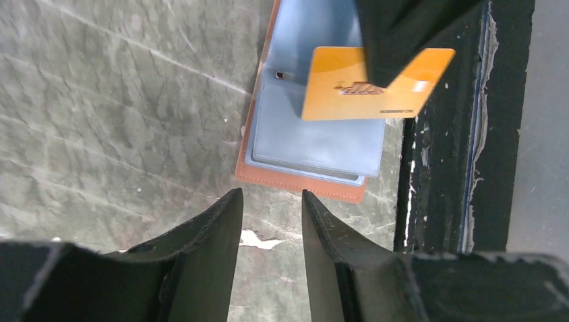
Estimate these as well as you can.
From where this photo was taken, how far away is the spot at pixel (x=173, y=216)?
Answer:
The spot at pixel (x=173, y=216) sits about 20 centimeters away.
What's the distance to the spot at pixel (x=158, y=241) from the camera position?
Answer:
Maybe 8 centimeters.
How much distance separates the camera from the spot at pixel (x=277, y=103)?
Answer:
I'd estimate 20 centimeters.
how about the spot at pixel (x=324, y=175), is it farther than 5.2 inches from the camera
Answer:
yes
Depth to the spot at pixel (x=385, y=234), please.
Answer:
25 centimeters, roughly.
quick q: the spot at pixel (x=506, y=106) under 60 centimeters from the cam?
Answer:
yes
